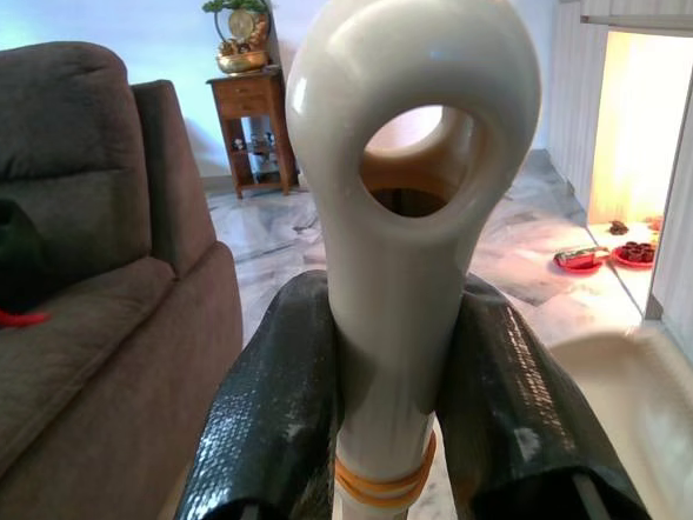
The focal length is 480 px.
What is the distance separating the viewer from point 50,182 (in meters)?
0.846

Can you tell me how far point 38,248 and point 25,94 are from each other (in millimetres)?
266

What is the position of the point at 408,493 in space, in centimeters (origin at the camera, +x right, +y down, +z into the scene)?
(1.4, 5.1, 10.4)

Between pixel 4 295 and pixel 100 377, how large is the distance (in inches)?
8.26

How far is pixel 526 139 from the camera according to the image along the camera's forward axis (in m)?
0.064

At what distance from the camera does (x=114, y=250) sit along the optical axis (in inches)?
34.20

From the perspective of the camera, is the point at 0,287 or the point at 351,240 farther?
the point at 0,287

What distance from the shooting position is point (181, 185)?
38.68 inches

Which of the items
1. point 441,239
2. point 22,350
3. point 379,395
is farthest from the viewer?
point 22,350

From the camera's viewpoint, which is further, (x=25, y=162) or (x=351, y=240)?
(x=25, y=162)

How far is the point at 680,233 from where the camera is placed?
1.186 metres

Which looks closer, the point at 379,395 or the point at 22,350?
the point at 379,395

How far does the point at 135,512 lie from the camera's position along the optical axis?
0.838 meters

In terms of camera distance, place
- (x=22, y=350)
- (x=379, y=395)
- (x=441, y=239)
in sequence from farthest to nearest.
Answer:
(x=22, y=350)
(x=379, y=395)
(x=441, y=239)

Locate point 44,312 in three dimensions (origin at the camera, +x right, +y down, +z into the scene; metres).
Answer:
(-0.502, 0.087, 0.798)

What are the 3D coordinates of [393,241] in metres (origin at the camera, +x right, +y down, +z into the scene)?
(0.006, -0.002, 0.062)

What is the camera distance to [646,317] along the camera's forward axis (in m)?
1.365

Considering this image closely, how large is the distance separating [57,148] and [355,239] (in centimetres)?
93.6

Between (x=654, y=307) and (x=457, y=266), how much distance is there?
5.019ft

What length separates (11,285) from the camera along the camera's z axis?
0.794 meters

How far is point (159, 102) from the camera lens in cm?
95.8

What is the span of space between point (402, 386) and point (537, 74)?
0.171ft

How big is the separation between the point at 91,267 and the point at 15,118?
0.924 ft
